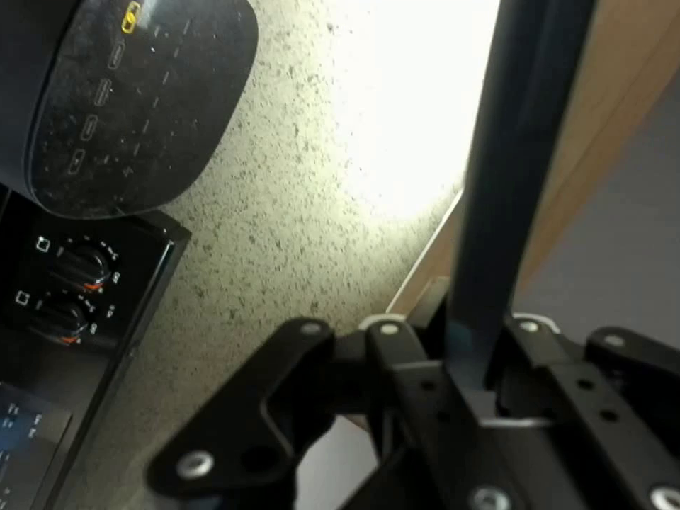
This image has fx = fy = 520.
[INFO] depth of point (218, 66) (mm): 566
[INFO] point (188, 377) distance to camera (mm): 747
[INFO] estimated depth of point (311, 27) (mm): 632
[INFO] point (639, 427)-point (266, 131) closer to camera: point (639, 427)
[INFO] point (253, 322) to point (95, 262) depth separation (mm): 121
